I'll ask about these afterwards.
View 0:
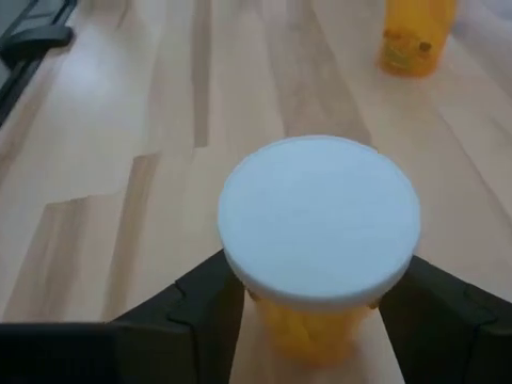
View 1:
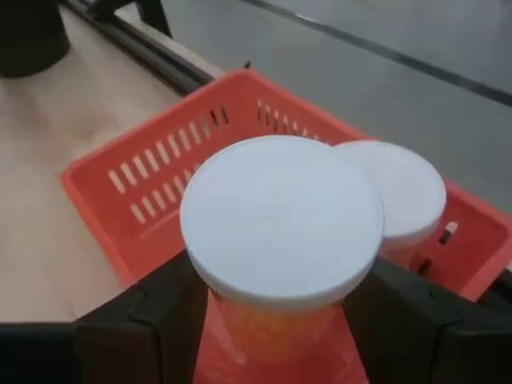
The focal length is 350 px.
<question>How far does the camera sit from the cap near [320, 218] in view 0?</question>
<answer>Around 7.0 cm</answer>
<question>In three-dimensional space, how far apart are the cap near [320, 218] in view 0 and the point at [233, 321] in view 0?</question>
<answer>Around 3.7 cm</answer>
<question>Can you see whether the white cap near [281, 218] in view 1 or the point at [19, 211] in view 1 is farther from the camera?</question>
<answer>The point at [19, 211] in view 1</answer>
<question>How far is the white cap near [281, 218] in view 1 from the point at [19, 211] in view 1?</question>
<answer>Around 22.0 cm</answer>
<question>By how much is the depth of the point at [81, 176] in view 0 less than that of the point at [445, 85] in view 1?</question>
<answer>136.6 cm</answer>
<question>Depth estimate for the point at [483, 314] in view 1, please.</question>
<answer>Around 6.3 cm</answer>
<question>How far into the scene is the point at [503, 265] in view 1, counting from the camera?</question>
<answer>Around 10.8 cm</answer>
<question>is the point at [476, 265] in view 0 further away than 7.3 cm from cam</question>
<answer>Yes</answer>
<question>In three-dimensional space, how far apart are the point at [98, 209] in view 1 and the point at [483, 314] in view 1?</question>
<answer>Around 15.4 cm</answer>
